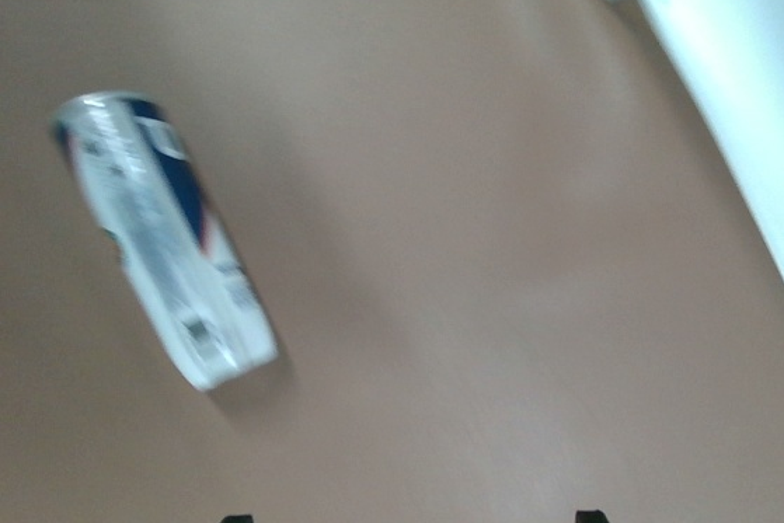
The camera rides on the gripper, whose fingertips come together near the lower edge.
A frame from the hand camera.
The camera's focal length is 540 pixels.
- Please tell me how far I should go up or down in the end effector's frame to center on the can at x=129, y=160.
- The up/down move of the end effector in its own frame that lines it up with the can is 14.5 cm up.
- Would a 40 cm advance of the TCP along its approach vector fall short of the can? (yes/no)
- no
- Could you work out how far sideways the hand must move to line up with the can?
- Laterally, the can lies away from the gripper tips by 20.5 cm left.
